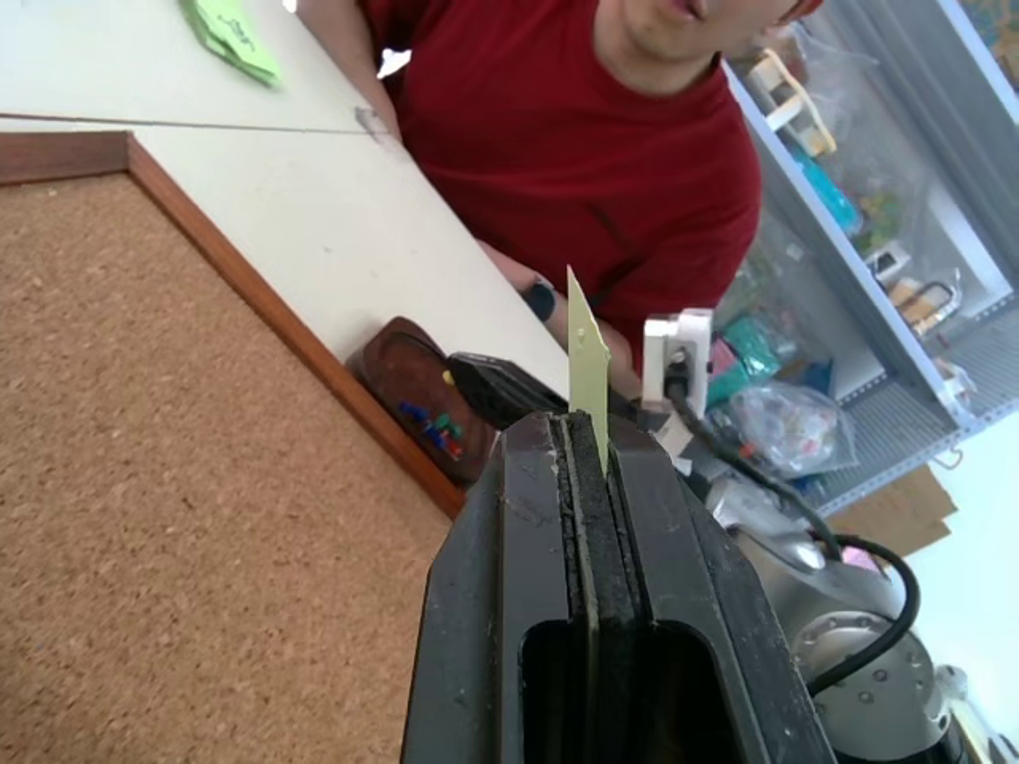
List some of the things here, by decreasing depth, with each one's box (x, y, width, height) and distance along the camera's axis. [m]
black wristwatch: [521, 277, 36, 46], 0.719 m
green sticky note pad: [182, 0, 98, 84], 0.415 m
brown wooden tray: [347, 317, 148, 168], 0.335 m
cork board: [0, 175, 449, 589], 0.171 m

